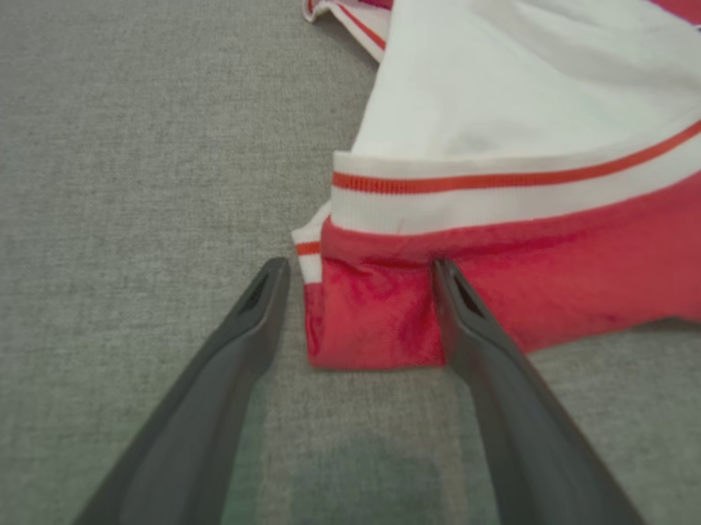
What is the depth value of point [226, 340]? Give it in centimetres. 7.5 cm
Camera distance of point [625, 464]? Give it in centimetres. 8.4 cm
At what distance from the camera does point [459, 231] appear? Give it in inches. 3.8 in
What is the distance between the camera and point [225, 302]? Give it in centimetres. 9.3 cm
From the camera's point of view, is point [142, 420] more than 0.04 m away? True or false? true
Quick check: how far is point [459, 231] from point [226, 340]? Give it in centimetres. 6.5 cm
